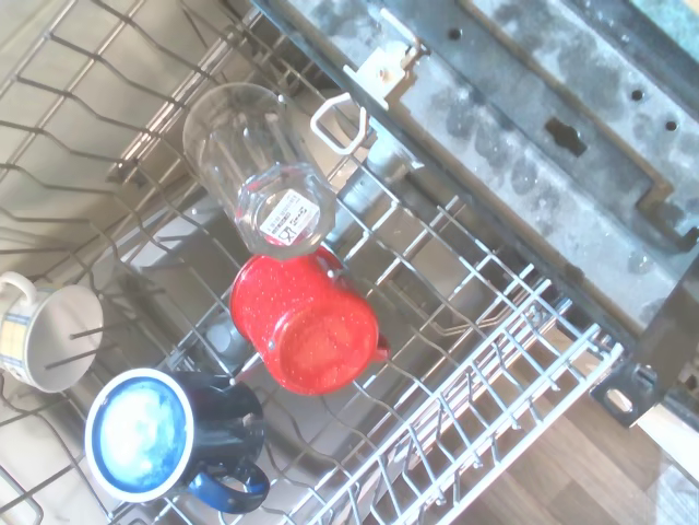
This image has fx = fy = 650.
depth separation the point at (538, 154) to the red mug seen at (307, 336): 14 cm
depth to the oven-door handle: not found
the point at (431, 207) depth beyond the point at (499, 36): 22 cm
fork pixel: fork not found
